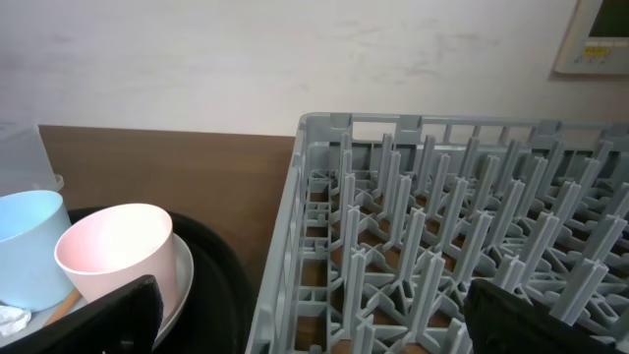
For the gripper to line itself up with the round black tray at (210, 329), does it need to move left or right?
Answer: left
Quick one: is the plate at (184, 265) right or left of the gripper in the frame?
Answer: left
In this photo, which way must the plate at (184, 265) travel vertically to reach the round black tray at (210, 329): up or down?
Answer: down
